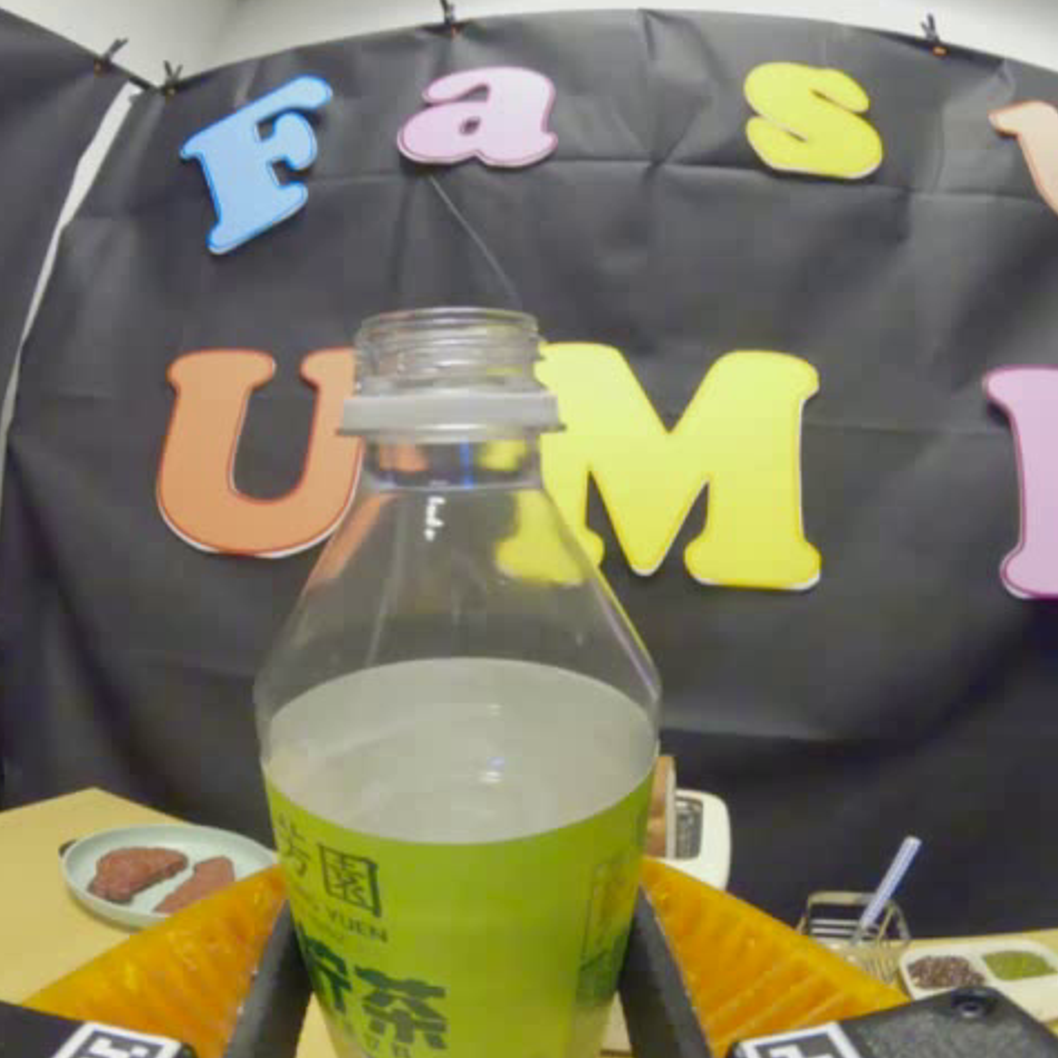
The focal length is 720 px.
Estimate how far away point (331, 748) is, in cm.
9.3
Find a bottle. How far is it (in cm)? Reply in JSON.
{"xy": [456, 690], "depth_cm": 9.2}
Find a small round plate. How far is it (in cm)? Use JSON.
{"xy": [168, 835], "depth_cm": 64.5}
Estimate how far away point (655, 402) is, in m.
0.694
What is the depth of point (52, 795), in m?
0.838
